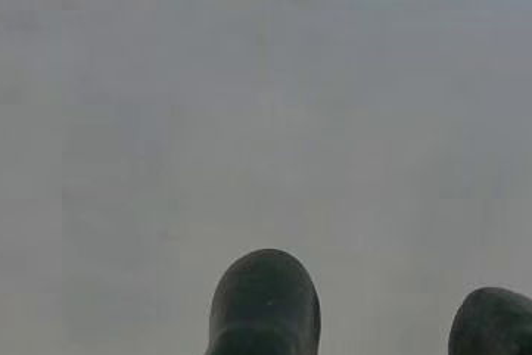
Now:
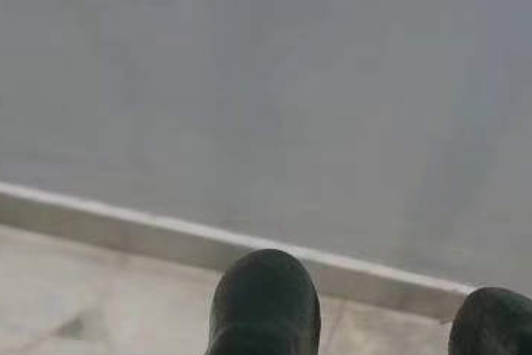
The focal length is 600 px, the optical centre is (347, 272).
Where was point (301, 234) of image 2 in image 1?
out of view
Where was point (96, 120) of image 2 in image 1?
out of view
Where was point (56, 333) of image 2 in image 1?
out of view
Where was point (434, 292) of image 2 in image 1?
out of view
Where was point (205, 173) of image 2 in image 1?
out of view
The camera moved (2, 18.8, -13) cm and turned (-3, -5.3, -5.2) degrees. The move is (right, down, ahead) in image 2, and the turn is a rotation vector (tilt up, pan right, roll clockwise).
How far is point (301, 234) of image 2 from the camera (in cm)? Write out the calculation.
Match in image 1: out of view, so can't triangulate
Depth by eye ≈ 89.4 cm
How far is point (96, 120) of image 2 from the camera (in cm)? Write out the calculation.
Match in image 1: out of view, so can't triangulate
Depth by eye ≈ 78.0 cm
